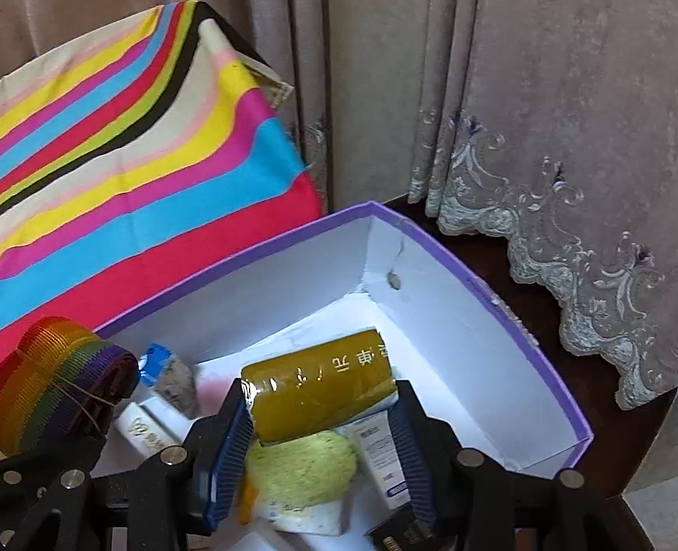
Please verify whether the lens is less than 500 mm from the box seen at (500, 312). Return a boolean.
True
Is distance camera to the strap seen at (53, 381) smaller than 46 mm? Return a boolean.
False
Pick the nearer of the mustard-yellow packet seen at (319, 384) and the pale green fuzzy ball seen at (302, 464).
The mustard-yellow packet.
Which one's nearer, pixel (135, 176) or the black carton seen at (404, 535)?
The black carton seen at (404, 535).
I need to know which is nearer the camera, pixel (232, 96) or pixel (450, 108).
Pixel (232, 96).
